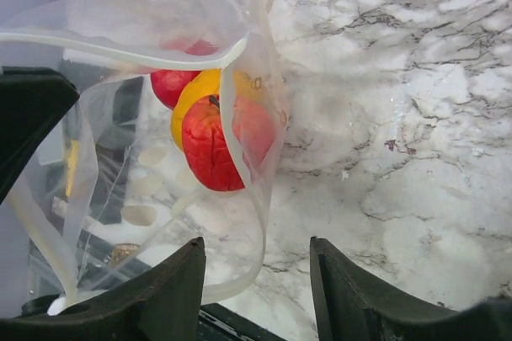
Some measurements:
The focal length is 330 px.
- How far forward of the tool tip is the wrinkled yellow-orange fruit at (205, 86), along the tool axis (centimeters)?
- About 14.2 cm.
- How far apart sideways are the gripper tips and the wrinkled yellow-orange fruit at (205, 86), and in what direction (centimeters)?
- Estimate: 4.3 cm left.
